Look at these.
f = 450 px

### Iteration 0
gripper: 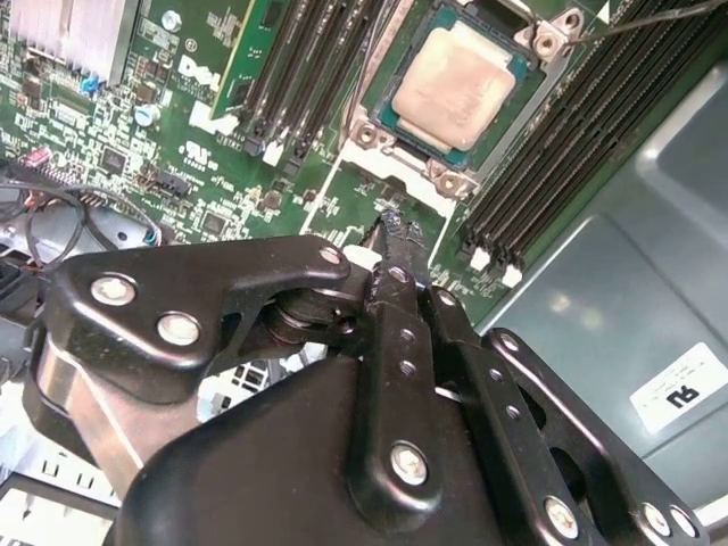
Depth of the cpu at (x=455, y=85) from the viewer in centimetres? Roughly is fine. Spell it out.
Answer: Nineteen centimetres
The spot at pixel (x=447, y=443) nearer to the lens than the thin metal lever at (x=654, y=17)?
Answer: Yes
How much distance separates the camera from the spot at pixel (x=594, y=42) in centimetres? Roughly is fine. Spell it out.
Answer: Nineteen centimetres
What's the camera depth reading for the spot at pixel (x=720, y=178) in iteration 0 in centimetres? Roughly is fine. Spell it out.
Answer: Seventeen centimetres
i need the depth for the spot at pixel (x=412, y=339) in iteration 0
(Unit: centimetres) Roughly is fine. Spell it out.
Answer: Nine centimetres

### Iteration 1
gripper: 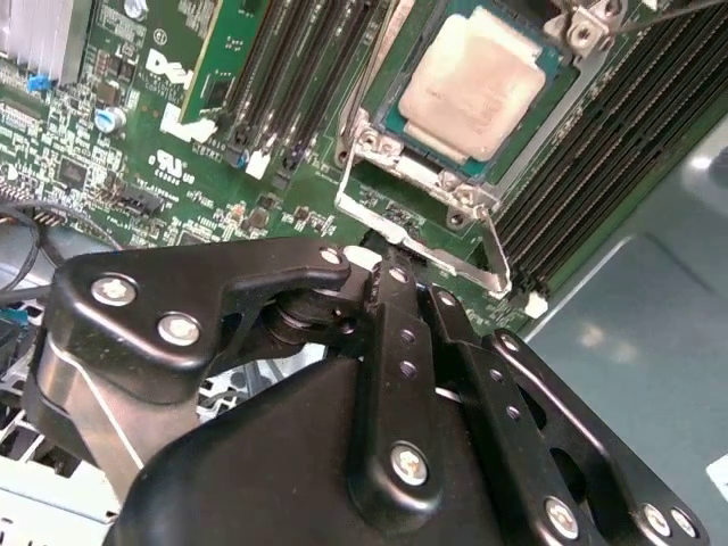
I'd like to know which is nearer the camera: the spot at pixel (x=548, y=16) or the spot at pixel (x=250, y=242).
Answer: The spot at pixel (x=250, y=242)
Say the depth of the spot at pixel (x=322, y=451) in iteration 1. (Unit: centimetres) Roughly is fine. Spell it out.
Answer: Six centimetres
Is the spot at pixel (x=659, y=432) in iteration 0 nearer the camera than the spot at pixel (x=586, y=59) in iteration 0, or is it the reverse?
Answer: The spot at pixel (x=659, y=432) in iteration 0
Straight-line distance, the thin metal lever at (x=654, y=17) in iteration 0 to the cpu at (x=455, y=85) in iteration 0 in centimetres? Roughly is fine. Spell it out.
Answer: Seven centimetres
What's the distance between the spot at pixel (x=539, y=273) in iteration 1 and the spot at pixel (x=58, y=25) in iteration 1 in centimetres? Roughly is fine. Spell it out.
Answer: Twenty-one centimetres
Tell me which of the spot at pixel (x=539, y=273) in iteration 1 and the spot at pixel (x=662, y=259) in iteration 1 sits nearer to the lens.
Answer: The spot at pixel (x=662, y=259) in iteration 1
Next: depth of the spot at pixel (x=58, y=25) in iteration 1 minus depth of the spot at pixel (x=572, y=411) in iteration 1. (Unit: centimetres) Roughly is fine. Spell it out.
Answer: Six centimetres
